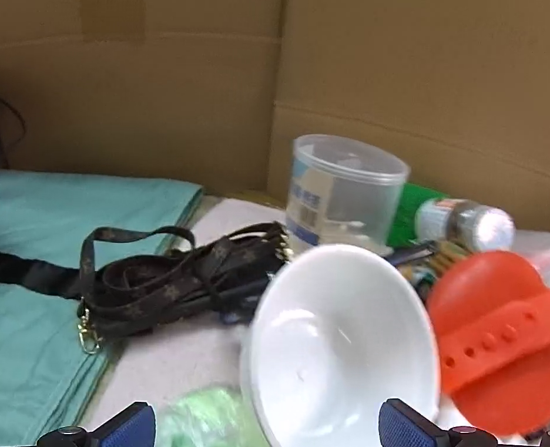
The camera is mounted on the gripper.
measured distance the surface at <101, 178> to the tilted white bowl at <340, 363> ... 33.6 centimeters
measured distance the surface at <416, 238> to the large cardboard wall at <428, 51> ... 16.8 centimeters
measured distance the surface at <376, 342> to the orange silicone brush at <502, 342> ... 7.5 centimeters
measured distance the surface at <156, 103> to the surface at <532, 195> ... 37.1 centimeters
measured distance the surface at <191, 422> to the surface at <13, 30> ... 42.7 centimeters
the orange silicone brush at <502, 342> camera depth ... 22.0 centimeters
